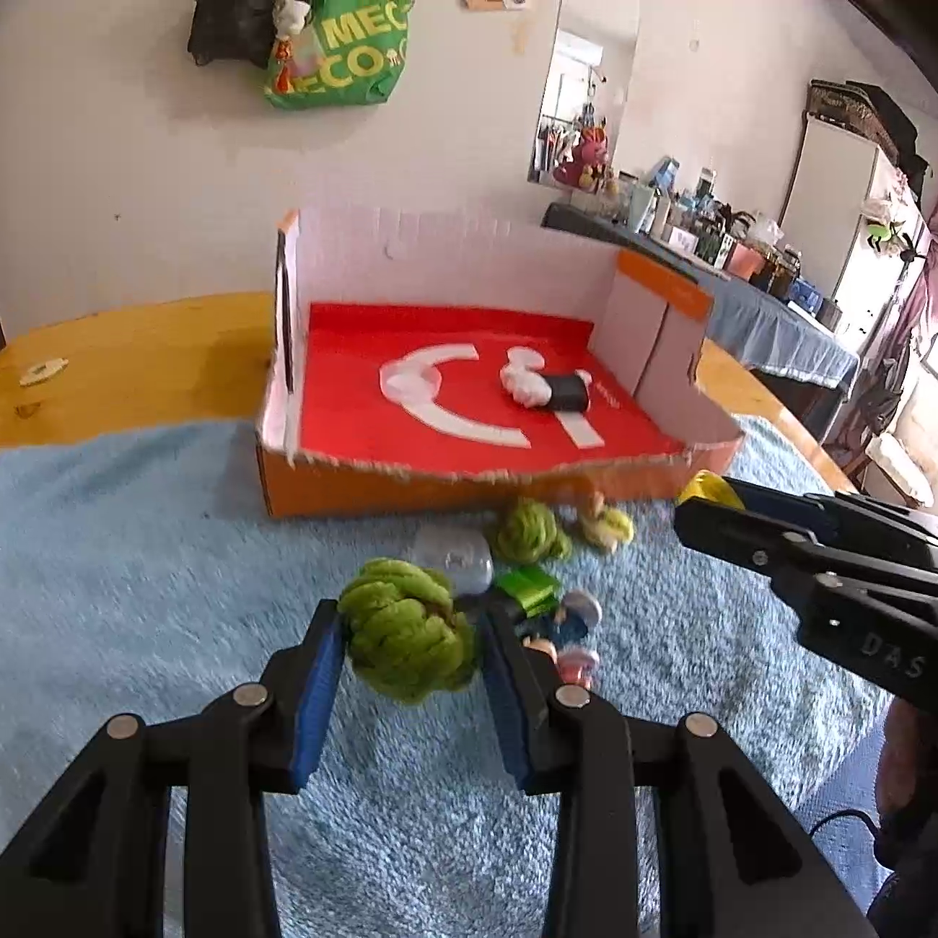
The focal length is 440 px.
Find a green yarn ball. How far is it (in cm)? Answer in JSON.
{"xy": [411, 646], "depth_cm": 10.3}
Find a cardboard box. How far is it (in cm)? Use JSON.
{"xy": [364, 278], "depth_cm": 31.9}
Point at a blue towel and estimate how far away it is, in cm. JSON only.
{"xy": [123, 571], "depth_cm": 17.6}
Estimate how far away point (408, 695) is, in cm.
10.6
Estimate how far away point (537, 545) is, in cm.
18.6
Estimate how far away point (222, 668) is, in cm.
15.5
